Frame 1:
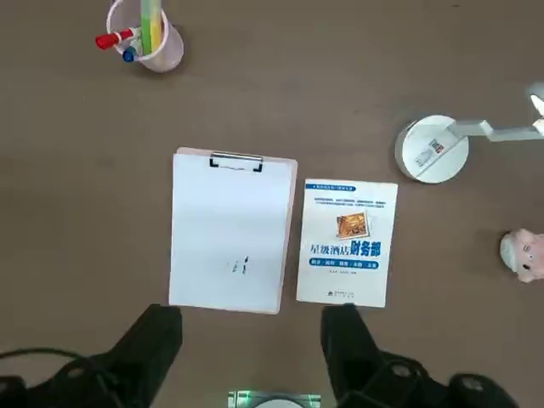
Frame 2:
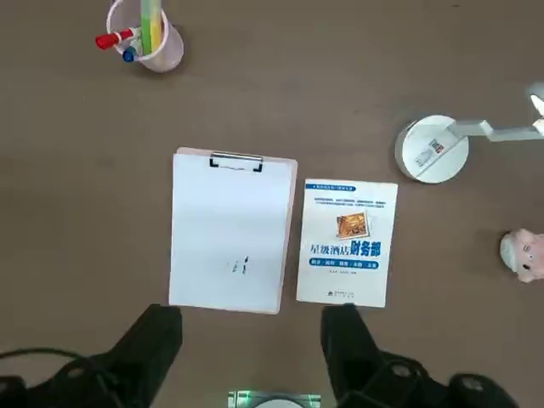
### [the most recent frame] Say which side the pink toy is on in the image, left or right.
Right

